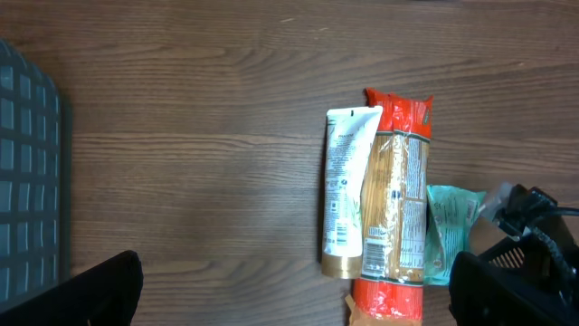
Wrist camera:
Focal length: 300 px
The TCP must translate sideways to align with the tube seen at (x=353, y=122), by eight centimetres to the right.
To be level with the tube seen at (x=353, y=122), the gripper must still advance twenty-nine centimetres.
